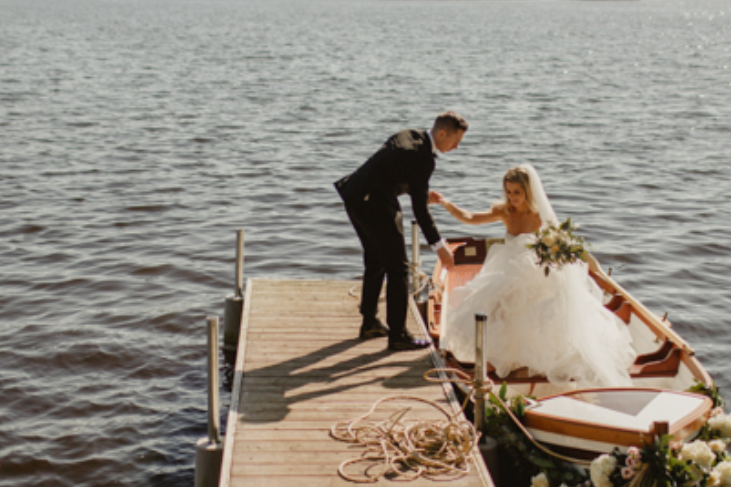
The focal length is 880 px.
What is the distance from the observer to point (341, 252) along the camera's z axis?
1678 cm

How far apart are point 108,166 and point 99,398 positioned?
13.3 m

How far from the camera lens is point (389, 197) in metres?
8.80

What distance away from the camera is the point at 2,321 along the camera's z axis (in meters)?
12.8

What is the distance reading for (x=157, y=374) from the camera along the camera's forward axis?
1142 cm

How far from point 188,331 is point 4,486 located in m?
4.36

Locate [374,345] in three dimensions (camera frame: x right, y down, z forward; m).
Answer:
(0.10, 1.12, 9.69)

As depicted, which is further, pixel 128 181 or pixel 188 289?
pixel 128 181

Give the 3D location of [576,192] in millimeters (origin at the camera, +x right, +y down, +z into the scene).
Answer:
(5110, -1239, 21312)

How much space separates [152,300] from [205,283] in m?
1.14

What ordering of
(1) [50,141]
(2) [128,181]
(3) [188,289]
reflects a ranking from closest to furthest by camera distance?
(3) [188,289]
(2) [128,181]
(1) [50,141]

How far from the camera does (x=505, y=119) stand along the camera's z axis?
32.7 metres

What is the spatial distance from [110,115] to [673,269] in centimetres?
2169

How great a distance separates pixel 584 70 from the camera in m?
49.9

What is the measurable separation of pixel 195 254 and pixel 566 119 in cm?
1973

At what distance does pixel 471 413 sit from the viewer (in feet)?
27.0

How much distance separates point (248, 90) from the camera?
39.4m

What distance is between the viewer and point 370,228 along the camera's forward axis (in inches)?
352

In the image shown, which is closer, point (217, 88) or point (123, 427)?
point (123, 427)

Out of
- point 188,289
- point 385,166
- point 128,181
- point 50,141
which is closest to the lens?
point 385,166

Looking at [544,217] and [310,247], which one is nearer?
[544,217]

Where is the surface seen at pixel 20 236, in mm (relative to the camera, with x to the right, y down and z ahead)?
(-6634, -141, 16751)

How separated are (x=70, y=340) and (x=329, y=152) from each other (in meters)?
14.5
